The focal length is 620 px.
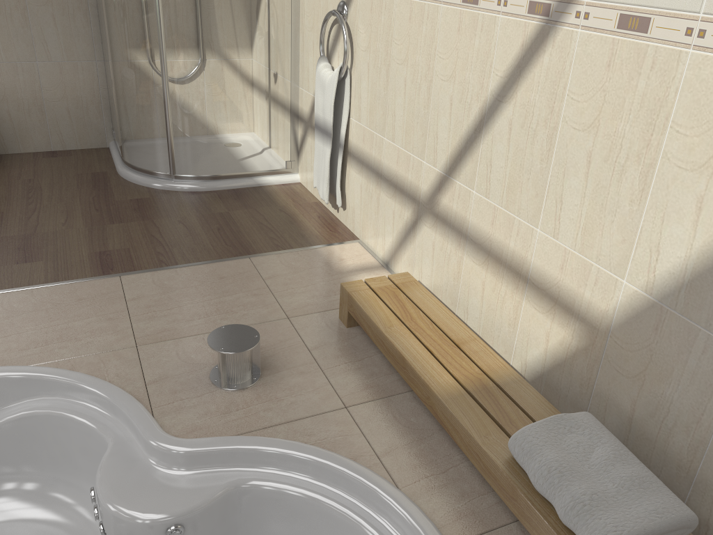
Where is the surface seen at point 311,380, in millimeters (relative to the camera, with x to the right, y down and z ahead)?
(-133, 335, 1830)

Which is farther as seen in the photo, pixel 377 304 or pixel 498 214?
pixel 377 304

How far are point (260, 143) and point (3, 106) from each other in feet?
4.89

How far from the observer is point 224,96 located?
3027 millimetres

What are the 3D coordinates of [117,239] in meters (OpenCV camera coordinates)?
(-1.01, -0.12, 2.61)

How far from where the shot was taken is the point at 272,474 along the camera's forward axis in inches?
61.4

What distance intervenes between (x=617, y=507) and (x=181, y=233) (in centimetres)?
207

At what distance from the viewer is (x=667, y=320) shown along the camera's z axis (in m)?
1.32

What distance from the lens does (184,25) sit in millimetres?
2835

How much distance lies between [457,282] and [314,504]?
879 mm

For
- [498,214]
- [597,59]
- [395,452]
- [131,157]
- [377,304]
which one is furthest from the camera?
[131,157]

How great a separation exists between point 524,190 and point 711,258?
564 mm

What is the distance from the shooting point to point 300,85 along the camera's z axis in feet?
10.3

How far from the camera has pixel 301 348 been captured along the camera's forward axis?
1.97m

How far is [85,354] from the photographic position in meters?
1.89

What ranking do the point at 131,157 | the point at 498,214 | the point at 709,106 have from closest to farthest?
1. the point at 709,106
2. the point at 498,214
3. the point at 131,157

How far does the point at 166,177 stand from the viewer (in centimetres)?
317

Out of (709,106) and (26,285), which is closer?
(709,106)

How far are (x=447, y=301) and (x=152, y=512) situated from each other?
114cm

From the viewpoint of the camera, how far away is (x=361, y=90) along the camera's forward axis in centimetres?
251

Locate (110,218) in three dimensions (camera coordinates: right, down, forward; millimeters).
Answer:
(-1117, -223, 2802)

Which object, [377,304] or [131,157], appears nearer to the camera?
[377,304]

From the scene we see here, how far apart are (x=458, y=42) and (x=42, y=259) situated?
5.77ft
